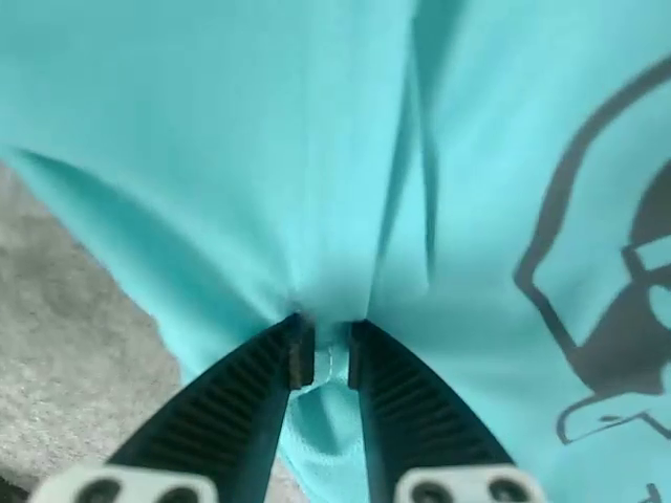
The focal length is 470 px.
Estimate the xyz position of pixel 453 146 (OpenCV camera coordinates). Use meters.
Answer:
(0.021, -0.021, 0.093)

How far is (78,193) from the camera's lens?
0.107 metres

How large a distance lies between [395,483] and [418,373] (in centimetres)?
2.9

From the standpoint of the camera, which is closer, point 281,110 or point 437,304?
point 281,110

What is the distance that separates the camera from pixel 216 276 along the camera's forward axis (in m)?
0.119

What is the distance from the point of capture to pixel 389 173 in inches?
3.84

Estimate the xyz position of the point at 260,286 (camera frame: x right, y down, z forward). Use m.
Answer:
(-0.022, 0.009, 0.119)

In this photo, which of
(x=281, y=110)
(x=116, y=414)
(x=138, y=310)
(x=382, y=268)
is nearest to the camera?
(x=281, y=110)

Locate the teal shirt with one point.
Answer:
(210, 157)

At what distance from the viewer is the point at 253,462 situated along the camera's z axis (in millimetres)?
87

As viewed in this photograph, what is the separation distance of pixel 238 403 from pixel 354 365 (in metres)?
0.031

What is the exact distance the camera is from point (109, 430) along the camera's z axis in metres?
0.177

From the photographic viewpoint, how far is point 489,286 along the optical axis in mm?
112

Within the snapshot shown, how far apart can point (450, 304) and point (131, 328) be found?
0.091 m

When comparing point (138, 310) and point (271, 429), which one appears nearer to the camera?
point (271, 429)

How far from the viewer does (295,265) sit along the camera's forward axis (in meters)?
0.114

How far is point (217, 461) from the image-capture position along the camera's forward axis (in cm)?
8.2

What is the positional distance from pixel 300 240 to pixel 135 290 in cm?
4.7
